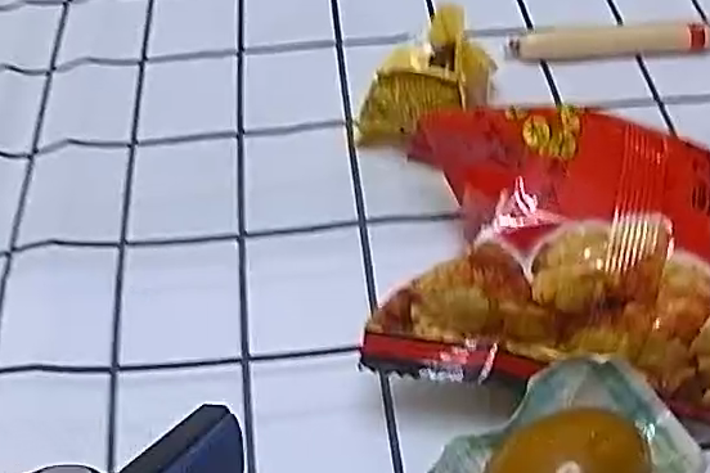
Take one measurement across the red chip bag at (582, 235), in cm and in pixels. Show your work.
Actual size ≈ 6.5 cm
Edge pixels: (564, 355), (601, 114)
Size in the image = sqrt((601 - 564)^2 + (355 - 114)^2) = 244 px
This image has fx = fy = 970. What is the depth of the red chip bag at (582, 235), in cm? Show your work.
Depth = focal length * actual size / size in the image = 970 * 6.5 / 244 = 25.8 cm
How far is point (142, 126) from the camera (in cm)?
33.0
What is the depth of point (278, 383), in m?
0.262
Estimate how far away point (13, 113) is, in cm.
33.0
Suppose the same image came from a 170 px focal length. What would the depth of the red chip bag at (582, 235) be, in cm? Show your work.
Depth = focal length * actual size / size in the image = 170 * 6.5 / 244 = 4.5 cm
